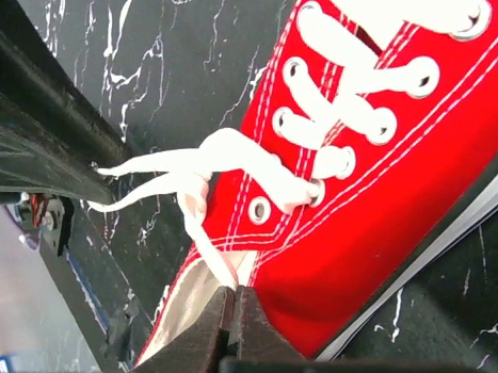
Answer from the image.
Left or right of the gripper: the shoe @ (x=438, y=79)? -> Right.
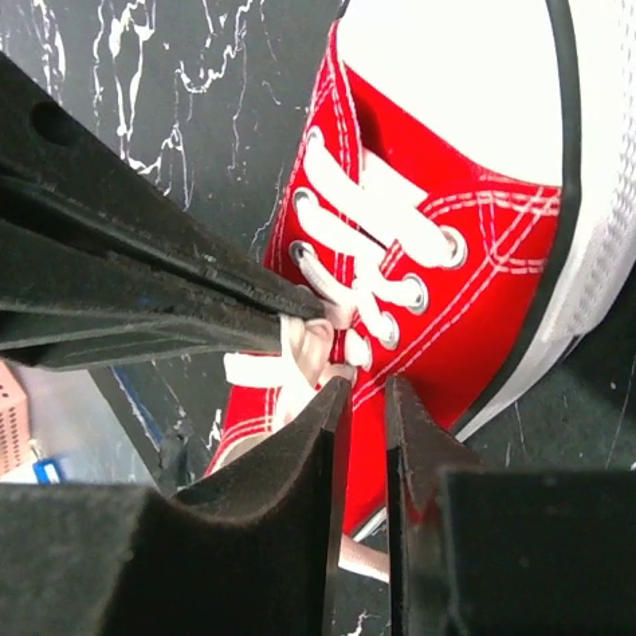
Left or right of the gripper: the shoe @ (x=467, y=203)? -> Right.
